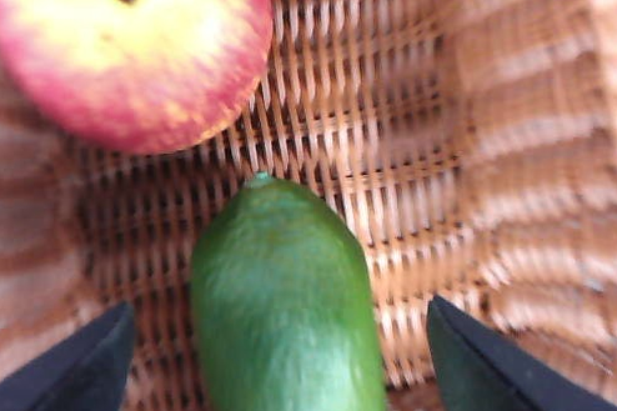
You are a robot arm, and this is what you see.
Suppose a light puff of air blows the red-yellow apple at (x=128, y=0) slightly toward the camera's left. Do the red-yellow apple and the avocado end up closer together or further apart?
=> further apart
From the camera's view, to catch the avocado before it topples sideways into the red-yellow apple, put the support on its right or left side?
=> left
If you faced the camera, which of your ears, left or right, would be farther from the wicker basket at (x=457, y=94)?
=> right
